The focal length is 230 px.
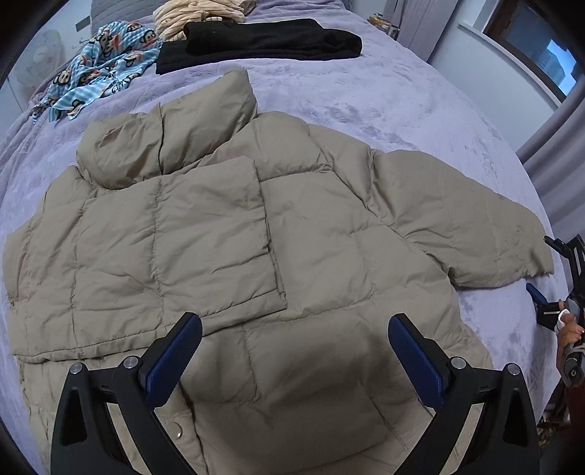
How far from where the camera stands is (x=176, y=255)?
155 millimetres

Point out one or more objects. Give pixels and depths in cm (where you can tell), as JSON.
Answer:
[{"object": "large beige puffer jacket", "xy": [227, 238], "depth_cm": 16.5}, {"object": "blue patterned cloth", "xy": [98, 84]}, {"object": "black garment", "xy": [263, 40]}, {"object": "cream garment", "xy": [197, 14]}, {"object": "purple bedspread", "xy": [384, 95], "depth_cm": 31.8}]

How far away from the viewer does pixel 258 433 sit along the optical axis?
0.372 feet

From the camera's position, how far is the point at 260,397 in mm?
131

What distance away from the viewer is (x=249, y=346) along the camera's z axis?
0.145m

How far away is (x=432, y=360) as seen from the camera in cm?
6.5

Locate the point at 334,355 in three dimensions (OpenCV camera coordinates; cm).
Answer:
(2.7, 7.2, 13.9)

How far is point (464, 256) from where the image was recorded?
0.568 feet

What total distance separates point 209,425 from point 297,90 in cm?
41.6

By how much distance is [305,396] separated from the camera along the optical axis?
13.0 centimetres

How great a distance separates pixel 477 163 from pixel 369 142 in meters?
0.241

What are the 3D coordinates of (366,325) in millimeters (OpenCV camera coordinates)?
(51, 54, 147)

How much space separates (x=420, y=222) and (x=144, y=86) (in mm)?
473

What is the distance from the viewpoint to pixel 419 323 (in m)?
0.144

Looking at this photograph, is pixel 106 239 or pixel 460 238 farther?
pixel 460 238

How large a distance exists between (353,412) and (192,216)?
193mm

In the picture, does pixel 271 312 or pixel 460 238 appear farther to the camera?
pixel 460 238
